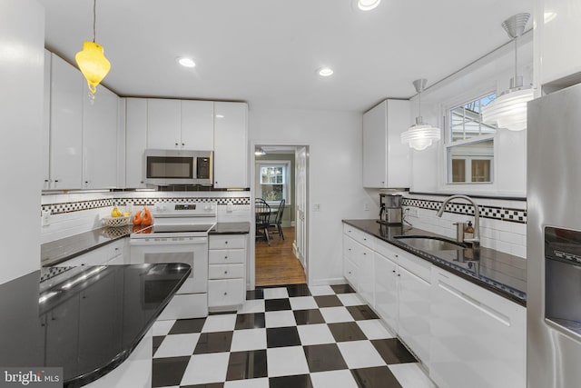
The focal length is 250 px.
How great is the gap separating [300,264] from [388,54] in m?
3.28

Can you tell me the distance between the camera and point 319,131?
3420 mm

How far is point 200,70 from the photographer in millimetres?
2250

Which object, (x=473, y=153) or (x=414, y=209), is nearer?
(x=473, y=153)

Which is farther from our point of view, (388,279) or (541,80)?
(388,279)

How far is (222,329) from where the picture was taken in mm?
2357

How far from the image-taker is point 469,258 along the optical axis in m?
1.64

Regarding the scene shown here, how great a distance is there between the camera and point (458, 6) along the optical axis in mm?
1464

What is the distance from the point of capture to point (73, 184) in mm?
2104

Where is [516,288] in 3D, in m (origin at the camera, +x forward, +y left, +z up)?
(1.13, -1.02, -0.43)

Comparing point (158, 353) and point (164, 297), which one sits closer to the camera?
point (164, 297)

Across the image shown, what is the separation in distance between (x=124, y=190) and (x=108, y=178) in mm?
527

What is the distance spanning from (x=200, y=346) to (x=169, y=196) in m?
1.79

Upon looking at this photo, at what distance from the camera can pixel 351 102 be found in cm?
311

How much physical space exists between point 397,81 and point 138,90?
2719 millimetres

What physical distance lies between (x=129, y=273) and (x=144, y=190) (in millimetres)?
2211

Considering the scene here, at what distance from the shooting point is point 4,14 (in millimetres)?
1080

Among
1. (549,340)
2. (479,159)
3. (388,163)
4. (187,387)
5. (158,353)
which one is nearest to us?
(549,340)

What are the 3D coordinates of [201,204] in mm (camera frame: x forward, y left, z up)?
(3186, 1128, -139)

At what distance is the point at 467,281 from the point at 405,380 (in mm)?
907

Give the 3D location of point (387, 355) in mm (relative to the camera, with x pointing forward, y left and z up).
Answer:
(1975, -763, -1276)

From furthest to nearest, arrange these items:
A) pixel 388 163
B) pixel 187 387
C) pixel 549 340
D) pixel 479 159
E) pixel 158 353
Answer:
pixel 388 163
pixel 479 159
pixel 158 353
pixel 187 387
pixel 549 340

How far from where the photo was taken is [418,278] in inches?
70.7
